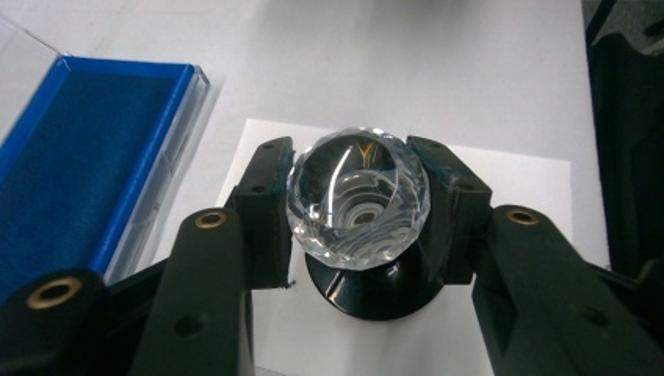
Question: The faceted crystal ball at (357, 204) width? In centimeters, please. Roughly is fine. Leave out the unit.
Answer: 3

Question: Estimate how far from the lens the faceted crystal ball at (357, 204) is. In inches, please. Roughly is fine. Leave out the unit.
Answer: 3

